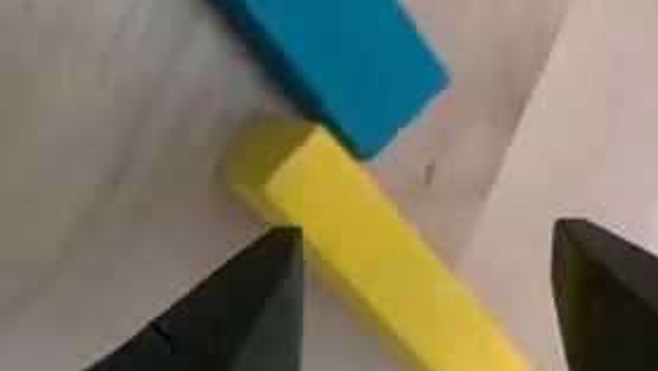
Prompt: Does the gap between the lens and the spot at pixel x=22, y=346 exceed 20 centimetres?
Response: No

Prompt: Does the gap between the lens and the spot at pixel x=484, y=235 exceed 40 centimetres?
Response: No

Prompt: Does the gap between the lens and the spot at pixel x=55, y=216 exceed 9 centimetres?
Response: Yes

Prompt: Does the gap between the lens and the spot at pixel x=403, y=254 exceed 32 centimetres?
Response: No

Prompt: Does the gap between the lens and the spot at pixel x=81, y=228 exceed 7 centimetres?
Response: Yes

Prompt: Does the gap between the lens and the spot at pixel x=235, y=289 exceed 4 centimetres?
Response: Yes

